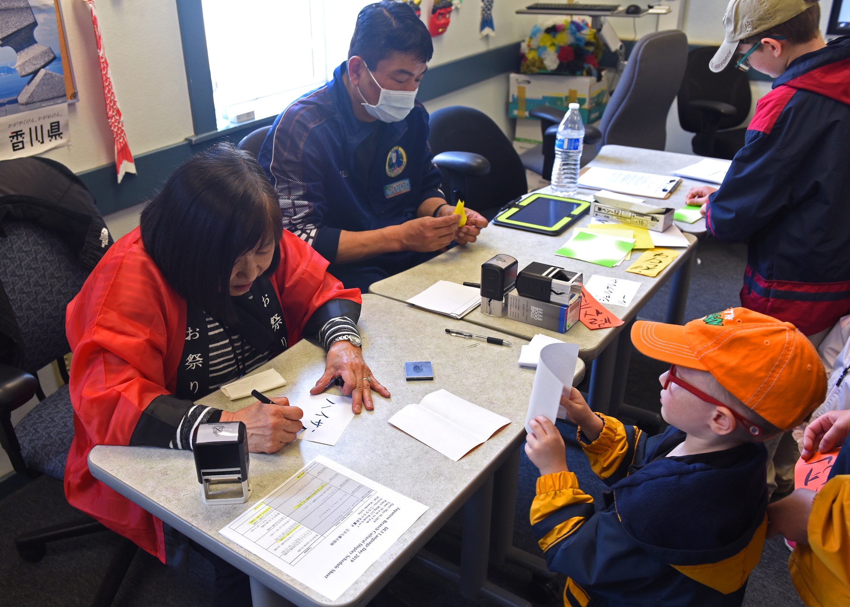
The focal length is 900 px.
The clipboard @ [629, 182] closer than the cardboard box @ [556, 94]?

yes

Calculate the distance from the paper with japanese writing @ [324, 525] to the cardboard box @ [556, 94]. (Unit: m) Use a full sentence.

The paper with japanese writing @ [324, 525] and the cardboard box @ [556, 94] are 2.66 metres apart.

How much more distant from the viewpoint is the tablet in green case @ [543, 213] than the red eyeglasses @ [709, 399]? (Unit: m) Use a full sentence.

Taking the red eyeglasses @ [709, 399] as the reference, the tablet in green case @ [543, 213] is farther away by 0.87 metres.

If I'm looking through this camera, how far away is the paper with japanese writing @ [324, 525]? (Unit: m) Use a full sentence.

The estimated depth of the paper with japanese writing @ [324, 525] from the camera is 1.21 metres.

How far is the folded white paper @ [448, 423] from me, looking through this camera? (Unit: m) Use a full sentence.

The depth of the folded white paper @ [448, 423] is 1.37 metres.

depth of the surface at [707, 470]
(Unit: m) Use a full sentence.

The depth of the surface at [707, 470] is 1.19 metres.

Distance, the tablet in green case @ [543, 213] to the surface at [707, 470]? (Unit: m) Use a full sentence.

distance from the tablet in green case @ [543, 213] to the surface at [707, 470] is roughly 0.99 metres

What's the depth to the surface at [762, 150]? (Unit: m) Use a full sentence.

The distance from the camera to the surface at [762, 150] comes out to 1.75 metres.

